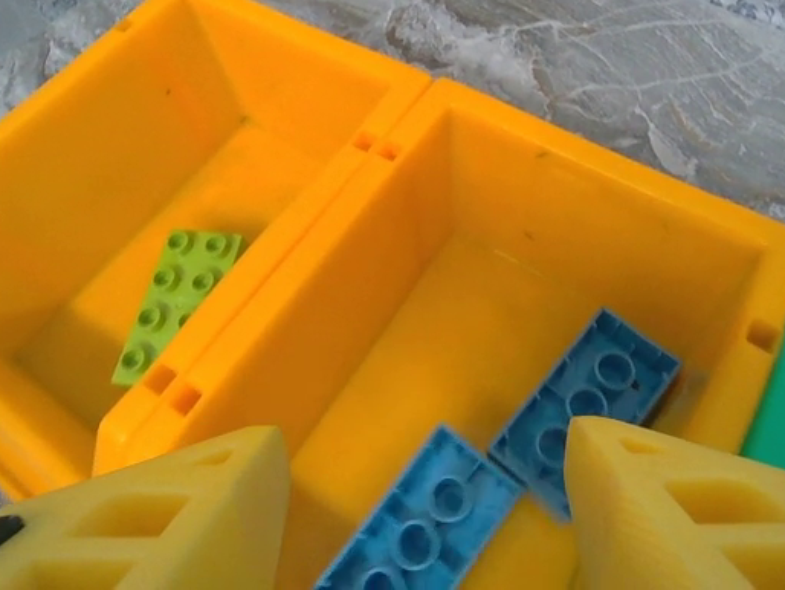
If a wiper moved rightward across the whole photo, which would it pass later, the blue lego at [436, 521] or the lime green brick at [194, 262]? The blue lego
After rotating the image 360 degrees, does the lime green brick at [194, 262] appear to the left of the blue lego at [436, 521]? Yes
